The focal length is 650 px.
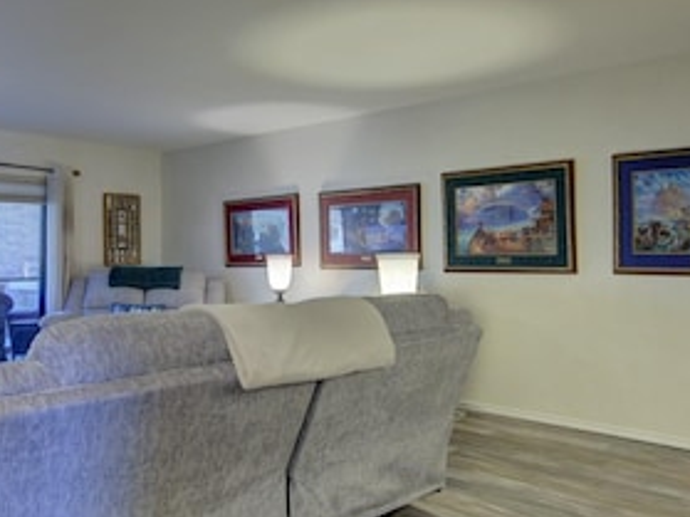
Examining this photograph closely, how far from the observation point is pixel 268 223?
617 centimetres

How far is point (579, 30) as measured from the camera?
3.48 m

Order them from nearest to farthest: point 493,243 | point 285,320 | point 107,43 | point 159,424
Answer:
point 159,424, point 285,320, point 107,43, point 493,243

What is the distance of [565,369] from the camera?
4.52 metres

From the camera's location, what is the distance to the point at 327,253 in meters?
5.74

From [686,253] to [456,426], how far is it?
69.2 inches

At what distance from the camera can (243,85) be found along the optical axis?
4339mm

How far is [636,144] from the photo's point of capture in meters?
4.16

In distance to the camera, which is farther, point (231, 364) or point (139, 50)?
point (139, 50)

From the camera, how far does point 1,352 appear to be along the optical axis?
5.73 meters

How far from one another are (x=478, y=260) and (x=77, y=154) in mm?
4145

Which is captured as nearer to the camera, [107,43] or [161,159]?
[107,43]

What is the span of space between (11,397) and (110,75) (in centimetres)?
314

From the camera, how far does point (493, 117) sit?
4736mm

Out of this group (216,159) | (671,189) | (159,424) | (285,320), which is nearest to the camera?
(159,424)

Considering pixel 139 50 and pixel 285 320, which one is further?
pixel 139 50

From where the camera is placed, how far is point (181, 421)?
5.63 feet

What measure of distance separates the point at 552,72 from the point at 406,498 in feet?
9.32

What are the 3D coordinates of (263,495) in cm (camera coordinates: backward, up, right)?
(-216, -78, -28)

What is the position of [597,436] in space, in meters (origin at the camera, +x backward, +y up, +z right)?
(-4.30, -1.10, 1.54)

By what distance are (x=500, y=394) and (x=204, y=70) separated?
9.93ft

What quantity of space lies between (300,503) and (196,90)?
3.07m

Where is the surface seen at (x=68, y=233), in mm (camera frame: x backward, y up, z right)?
(-6220, 248, -2777)
